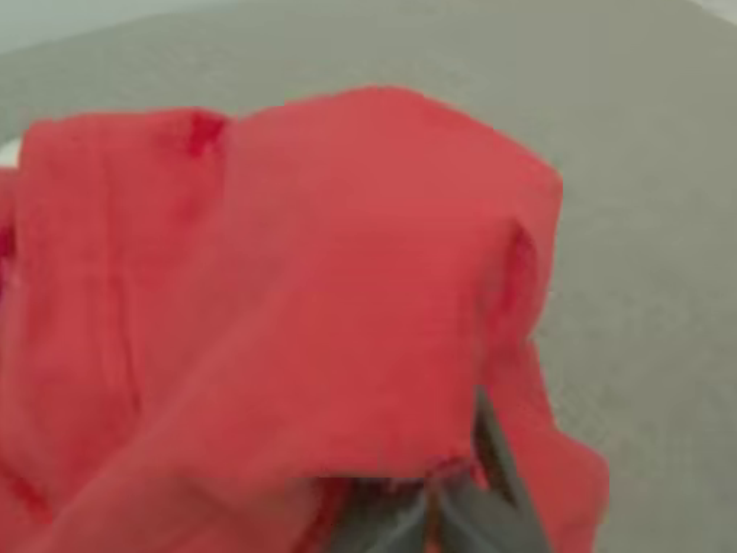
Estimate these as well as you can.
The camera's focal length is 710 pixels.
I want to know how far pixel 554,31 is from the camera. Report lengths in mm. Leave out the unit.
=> 462
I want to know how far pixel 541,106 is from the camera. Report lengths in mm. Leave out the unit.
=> 376
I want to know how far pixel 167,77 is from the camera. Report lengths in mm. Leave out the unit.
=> 348
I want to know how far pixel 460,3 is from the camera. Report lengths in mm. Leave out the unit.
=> 472
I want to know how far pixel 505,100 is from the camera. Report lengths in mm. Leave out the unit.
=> 374
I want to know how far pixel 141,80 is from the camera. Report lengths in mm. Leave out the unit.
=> 343
